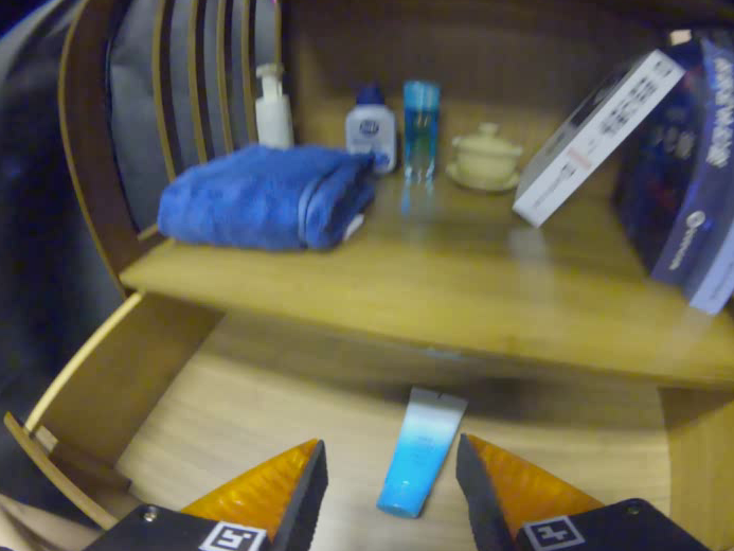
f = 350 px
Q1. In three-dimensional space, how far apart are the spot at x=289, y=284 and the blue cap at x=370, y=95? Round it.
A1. Around 29 centimeters

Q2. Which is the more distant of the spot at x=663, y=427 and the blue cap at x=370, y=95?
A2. The blue cap at x=370, y=95

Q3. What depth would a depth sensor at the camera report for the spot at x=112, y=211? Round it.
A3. Around 22 centimeters

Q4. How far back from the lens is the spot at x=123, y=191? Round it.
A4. Around 54 centimeters

